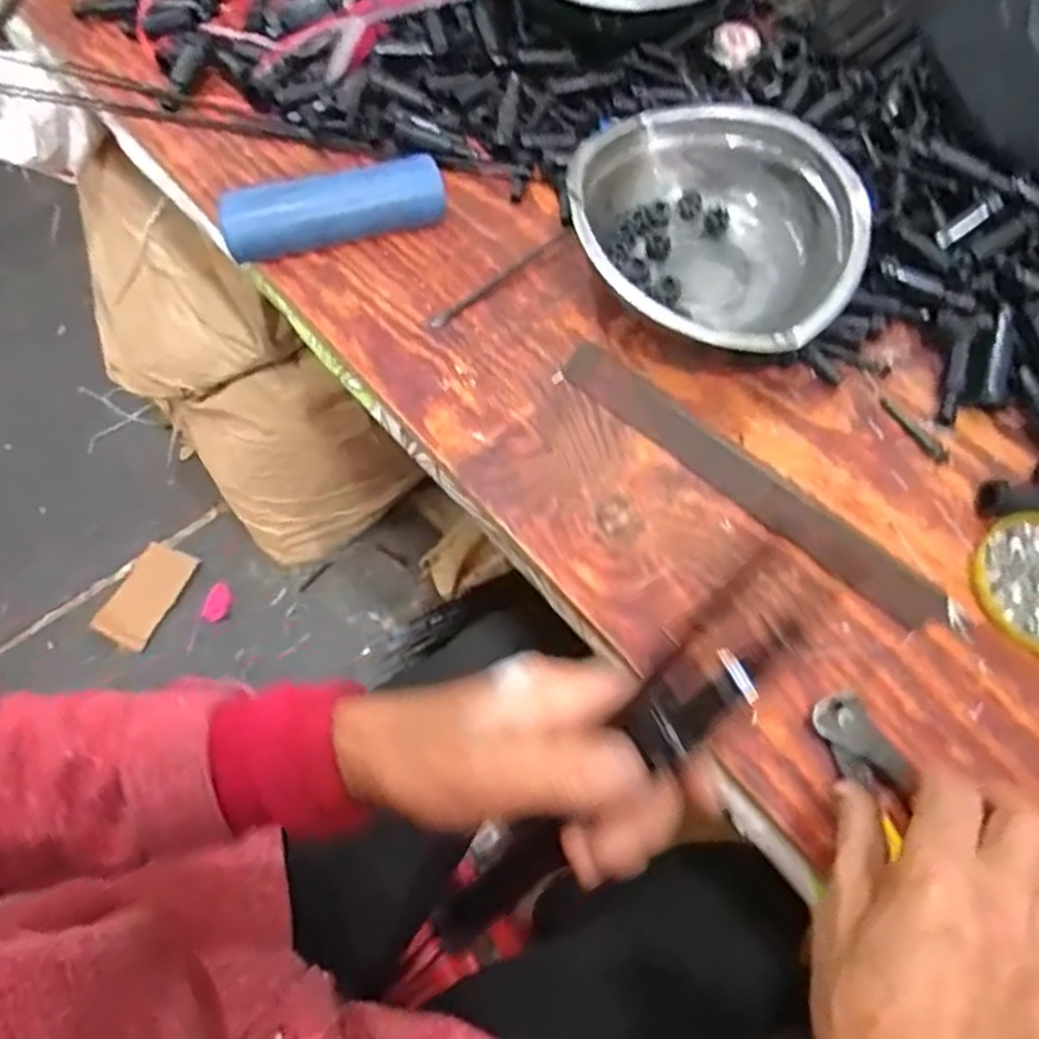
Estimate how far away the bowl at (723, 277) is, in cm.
52.4
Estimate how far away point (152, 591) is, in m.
1.228
